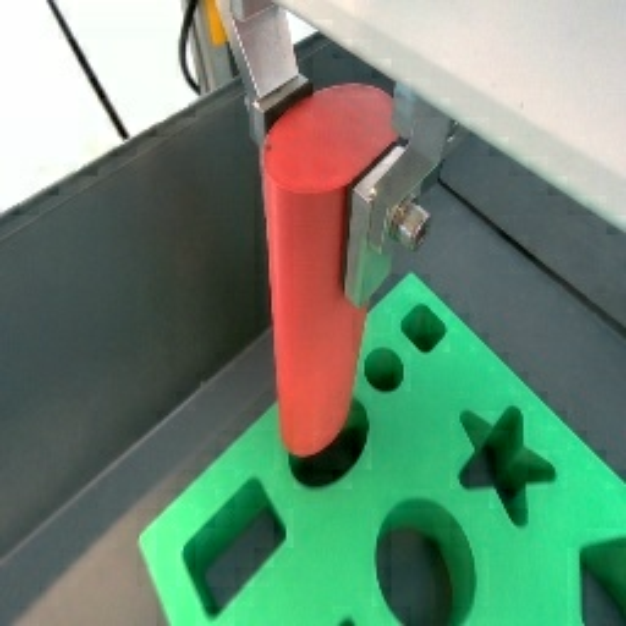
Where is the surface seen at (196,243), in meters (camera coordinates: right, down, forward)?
(-0.078, -0.038, 0.275)

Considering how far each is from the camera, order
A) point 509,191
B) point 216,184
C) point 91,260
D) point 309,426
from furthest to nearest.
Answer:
1. point 509,191
2. point 216,184
3. point 91,260
4. point 309,426

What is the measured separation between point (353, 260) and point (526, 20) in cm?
7.2

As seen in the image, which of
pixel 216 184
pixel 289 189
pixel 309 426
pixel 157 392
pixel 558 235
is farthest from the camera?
pixel 558 235

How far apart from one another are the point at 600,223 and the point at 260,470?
1.049 feet

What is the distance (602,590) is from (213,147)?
1.066ft

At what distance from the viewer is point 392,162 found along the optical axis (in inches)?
4.36

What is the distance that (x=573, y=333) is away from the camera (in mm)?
319

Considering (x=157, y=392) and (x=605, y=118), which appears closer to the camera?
(x=605, y=118)

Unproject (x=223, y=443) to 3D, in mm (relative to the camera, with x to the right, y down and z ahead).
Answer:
(-63, 75, 291)

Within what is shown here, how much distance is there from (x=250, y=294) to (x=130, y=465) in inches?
5.30

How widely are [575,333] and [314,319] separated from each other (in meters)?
0.284

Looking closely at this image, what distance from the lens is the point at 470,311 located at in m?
0.335

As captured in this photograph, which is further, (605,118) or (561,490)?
(561,490)

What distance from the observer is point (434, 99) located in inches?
3.05

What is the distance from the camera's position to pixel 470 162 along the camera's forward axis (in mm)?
389

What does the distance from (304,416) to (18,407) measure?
186mm

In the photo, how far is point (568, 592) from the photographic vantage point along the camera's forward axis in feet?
0.633

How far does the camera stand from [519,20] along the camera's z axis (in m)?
0.061

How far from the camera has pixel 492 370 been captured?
0.253 metres

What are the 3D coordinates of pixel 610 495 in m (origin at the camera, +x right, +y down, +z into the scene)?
(0.171, 0.077, 0.213)

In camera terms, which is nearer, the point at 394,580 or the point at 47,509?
the point at 394,580

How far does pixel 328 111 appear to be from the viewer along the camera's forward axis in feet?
0.431
